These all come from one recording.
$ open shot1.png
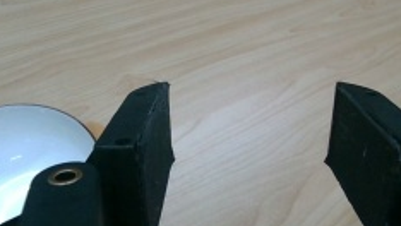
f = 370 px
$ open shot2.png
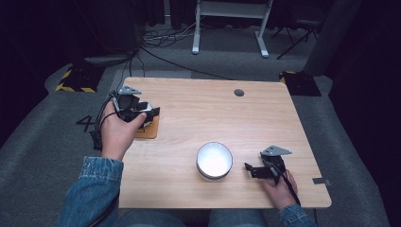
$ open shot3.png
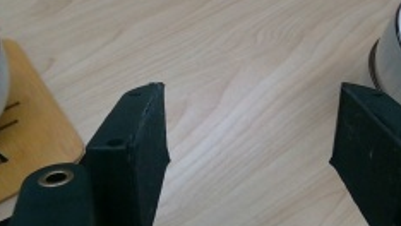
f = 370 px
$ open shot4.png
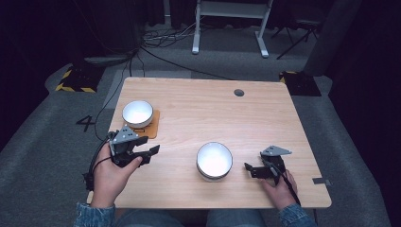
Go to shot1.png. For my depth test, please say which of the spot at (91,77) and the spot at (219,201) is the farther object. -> The spot at (91,77) is deeper.
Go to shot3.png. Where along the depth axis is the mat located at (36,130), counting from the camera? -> About 27.2 cm.
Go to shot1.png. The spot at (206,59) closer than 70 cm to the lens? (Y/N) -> Y
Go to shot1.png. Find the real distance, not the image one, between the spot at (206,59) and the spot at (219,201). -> About 15.6 cm apart.
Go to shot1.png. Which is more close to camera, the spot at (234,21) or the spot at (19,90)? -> The spot at (19,90) is nearer.
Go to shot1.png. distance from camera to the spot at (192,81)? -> Close to 37.3 cm.
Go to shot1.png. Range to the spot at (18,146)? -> It's about 26.9 cm away.
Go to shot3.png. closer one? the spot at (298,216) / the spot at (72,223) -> The spot at (72,223).
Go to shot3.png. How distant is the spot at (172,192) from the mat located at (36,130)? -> Approximately 10.7 cm.
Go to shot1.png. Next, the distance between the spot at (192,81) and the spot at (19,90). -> roughly 16.0 cm
